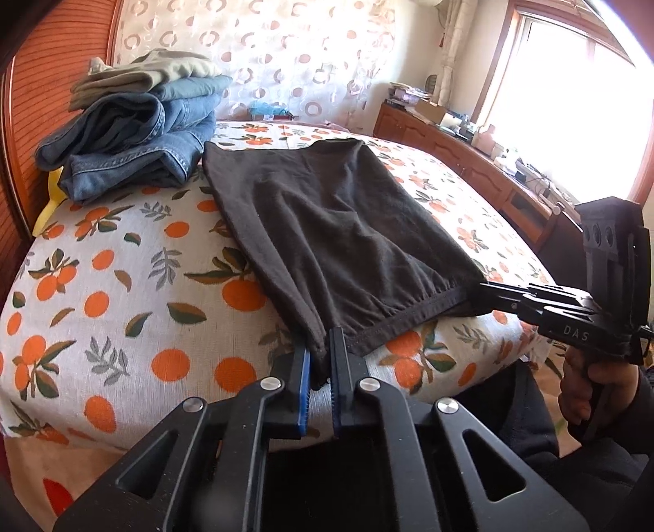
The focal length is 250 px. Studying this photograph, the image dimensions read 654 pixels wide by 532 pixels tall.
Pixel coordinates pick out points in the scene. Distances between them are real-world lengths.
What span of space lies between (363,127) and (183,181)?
2.29 metres

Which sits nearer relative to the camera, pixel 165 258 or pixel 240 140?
pixel 165 258

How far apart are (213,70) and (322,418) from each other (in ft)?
1.28

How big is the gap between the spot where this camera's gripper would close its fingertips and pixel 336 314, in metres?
0.02

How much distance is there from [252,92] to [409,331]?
83.00 inches

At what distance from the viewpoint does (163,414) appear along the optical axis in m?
0.09

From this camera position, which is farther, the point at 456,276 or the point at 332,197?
the point at 332,197

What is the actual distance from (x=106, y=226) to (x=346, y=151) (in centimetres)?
27.8

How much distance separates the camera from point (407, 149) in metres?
0.50

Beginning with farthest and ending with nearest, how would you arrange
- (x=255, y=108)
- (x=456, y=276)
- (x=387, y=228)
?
(x=255, y=108) → (x=387, y=228) → (x=456, y=276)

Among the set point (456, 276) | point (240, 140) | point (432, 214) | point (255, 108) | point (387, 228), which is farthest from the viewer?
point (255, 108)

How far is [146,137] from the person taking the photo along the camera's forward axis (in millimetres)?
157

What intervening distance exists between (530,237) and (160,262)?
1516 millimetres

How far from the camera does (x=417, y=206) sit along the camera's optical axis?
0.780ft

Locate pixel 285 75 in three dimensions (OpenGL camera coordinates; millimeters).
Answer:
(-282, 1570, -1520)

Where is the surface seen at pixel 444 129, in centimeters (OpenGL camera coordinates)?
(89.2, 105.1, -144.7)

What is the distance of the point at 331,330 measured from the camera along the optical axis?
0.377ft

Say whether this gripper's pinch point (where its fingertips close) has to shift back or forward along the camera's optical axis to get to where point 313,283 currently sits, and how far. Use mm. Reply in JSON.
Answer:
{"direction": "forward", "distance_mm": 21}

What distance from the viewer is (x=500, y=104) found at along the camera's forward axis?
4.157 ft

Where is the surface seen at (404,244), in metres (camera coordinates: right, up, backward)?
(0.070, 0.026, -0.204)

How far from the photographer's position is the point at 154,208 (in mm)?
182

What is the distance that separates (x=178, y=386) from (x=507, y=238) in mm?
449

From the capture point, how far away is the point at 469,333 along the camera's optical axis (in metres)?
0.17

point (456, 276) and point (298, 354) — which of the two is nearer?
point (298, 354)

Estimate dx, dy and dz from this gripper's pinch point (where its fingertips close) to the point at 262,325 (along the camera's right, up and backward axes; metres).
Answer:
(-0.032, 0.007, -0.007)

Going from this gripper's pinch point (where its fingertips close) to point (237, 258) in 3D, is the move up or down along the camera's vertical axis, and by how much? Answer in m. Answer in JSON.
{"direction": "up", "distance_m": 0.047}

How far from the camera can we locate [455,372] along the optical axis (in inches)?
5.63
